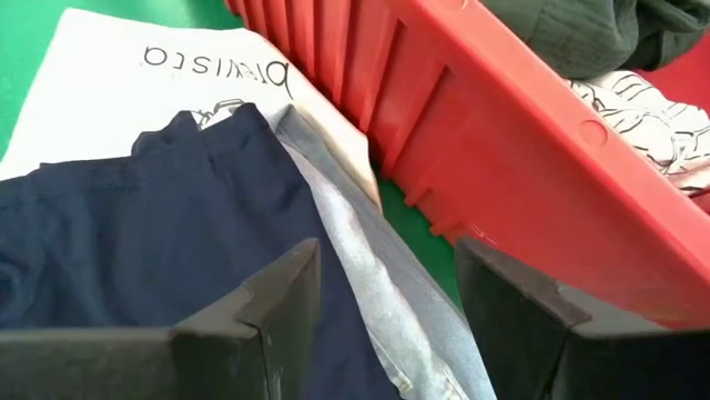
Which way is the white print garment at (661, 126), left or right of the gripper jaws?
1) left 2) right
2)
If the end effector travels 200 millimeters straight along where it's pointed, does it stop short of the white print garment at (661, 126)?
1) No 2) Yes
1)
